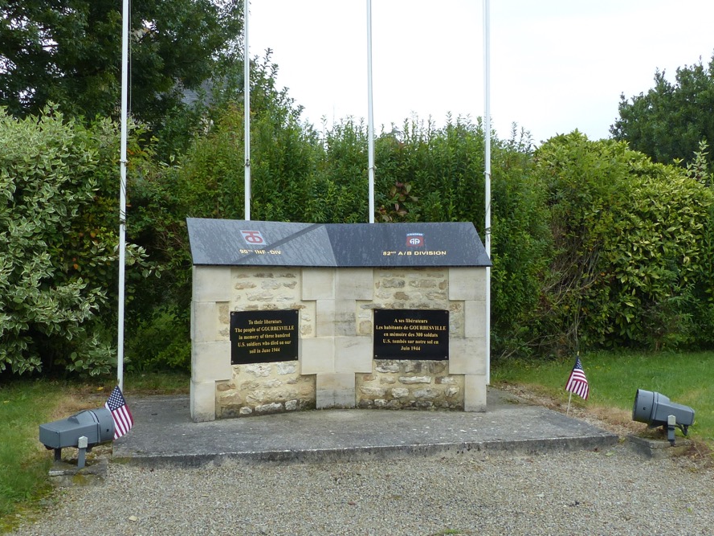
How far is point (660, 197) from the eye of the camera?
38.9 feet

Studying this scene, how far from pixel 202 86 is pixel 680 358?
15742 millimetres

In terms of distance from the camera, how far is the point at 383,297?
7773 millimetres

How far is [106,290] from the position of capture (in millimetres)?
9838

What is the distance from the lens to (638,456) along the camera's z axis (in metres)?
6.18

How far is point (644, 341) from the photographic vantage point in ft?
39.6

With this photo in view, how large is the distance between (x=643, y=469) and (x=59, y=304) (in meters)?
7.41

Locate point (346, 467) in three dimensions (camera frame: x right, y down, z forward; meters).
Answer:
(-0.09, 1.72, 5.87)

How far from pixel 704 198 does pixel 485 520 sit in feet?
31.8

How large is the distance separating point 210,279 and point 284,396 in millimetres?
1587

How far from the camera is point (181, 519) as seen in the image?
15.4 feet

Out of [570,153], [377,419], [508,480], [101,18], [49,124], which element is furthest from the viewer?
[101,18]

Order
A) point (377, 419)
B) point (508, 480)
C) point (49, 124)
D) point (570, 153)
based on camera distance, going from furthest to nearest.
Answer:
point (570, 153) > point (49, 124) > point (377, 419) > point (508, 480)

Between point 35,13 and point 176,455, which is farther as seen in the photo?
point 35,13

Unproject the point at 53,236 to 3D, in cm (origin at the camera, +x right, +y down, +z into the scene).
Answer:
(-413, -43, 932)

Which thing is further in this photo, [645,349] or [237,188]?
[645,349]

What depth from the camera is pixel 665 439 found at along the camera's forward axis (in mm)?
6285

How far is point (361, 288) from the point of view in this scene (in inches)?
305

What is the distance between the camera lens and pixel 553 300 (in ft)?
38.1

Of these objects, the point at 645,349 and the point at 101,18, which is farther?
the point at 101,18

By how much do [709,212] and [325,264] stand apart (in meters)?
8.10

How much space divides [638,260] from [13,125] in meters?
9.99

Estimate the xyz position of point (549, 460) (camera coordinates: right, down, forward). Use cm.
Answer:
(174, 174, 609)
